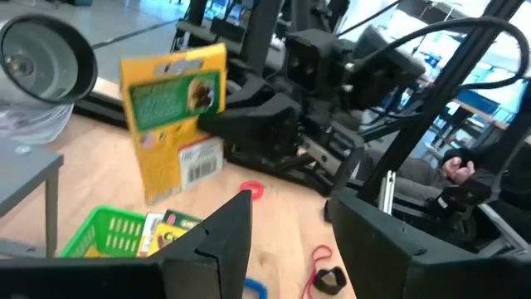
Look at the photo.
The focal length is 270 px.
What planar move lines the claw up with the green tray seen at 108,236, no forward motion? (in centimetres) left: 19.2 and down: 13.8
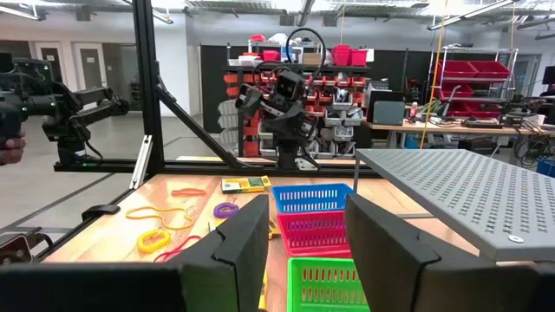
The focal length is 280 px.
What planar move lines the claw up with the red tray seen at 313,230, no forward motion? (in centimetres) right: 4.5 and down: 21.5
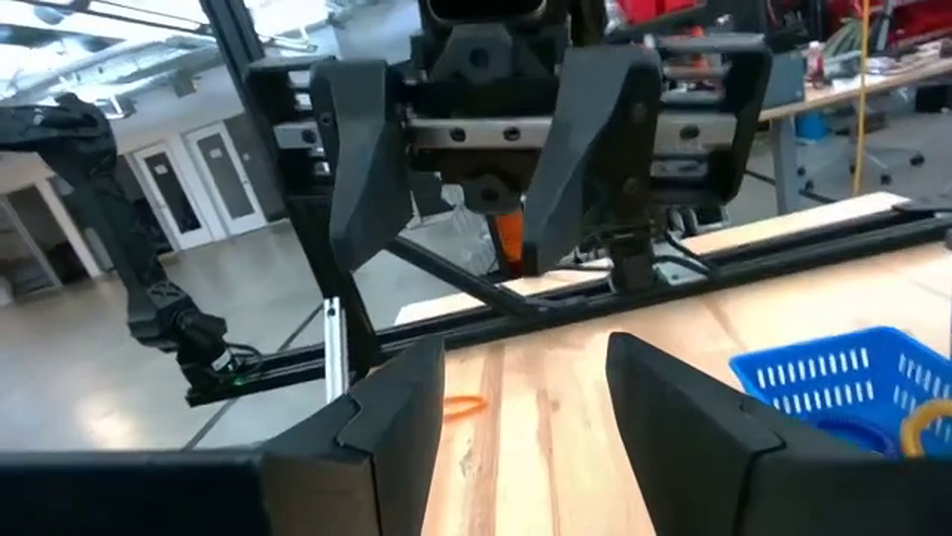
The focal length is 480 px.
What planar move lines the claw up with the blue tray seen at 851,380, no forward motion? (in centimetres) right: 26.0 and down: 14.0
